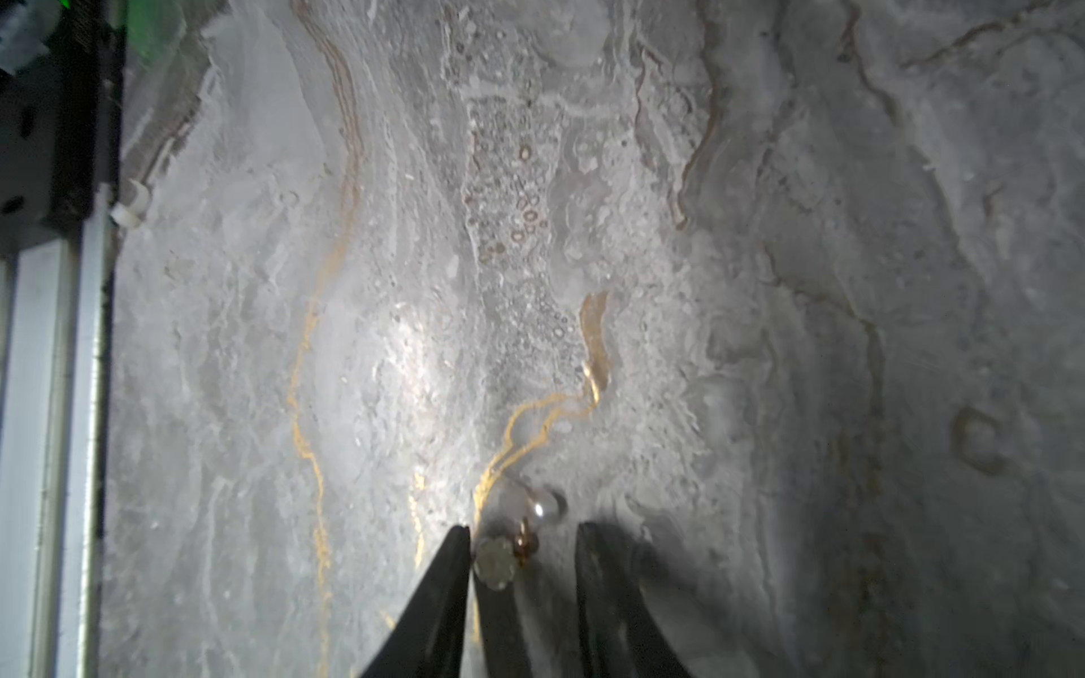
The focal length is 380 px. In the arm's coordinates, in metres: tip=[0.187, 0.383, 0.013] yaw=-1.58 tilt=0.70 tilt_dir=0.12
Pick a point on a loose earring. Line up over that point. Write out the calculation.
Loose earring: at (498, 563)
Going straight down, the gripper lands at: (531, 541)
Offset right in the picture ≈ -0.008 m
Offset up in the picture ≈ -0.005 m
Picture right, in the arm's axes = (cos(yaw), sin(yaw)) = (cos(-1.58), sin(-1.58)) = (-0.009, -1.000)
Picture up, in the arm's axes = (-sin(yaw), cos(yaw)) = (1.000, -0.009)
Move = offset right × picture right + offset up × picture up = -0.008 × (-0.009, -1.000) + (-0.005) × (1.000, -0.009) = (-0.005, 0.008) m
Target = tip + move = (0.187, 0.383) + (-0.005, 0.008) = (0.182, 0.391) m
Distance to move = √((-0.005)² + 0.008²) = 0.009 m
Lined up already (within 0.02 m)? 0.009 < 0.02, so yes
